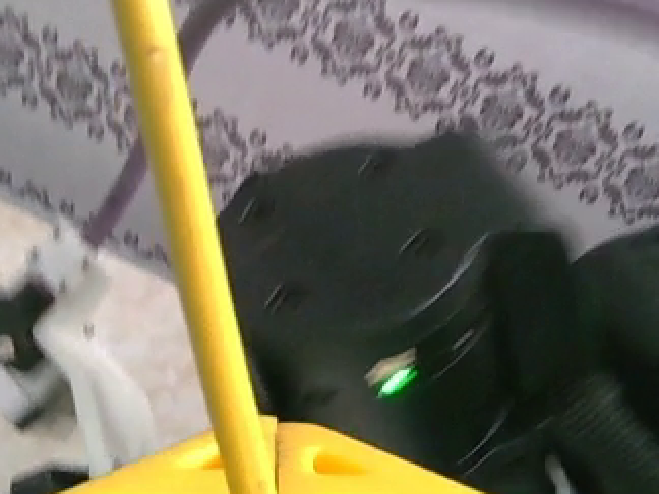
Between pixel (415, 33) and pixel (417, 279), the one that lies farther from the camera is pixel (415, 33).
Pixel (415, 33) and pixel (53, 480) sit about 436 millimetres from each other.
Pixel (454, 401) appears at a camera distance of 156 millimetres.
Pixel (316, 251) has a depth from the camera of 156 millimetres.
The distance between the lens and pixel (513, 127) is 581 millimetres.
